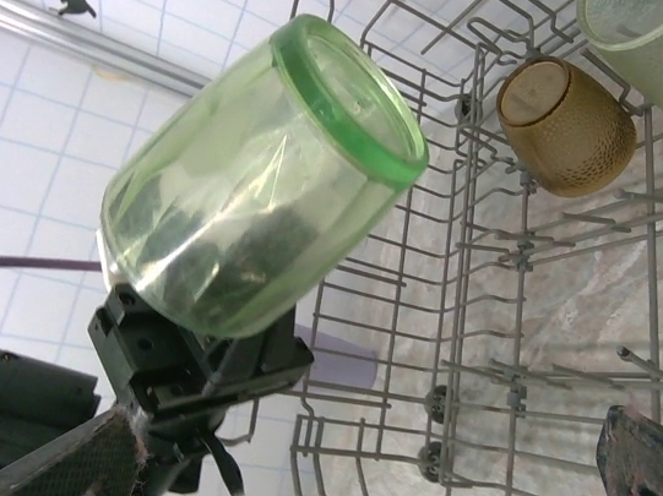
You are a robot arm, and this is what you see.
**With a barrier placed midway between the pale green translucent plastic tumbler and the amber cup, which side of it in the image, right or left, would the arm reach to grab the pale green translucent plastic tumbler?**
left

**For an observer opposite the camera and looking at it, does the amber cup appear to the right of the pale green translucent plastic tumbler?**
no

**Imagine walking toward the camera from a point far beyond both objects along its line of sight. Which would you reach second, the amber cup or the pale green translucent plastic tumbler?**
the pale green translucent plastic tumbler

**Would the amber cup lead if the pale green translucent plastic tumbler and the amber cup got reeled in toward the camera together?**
no

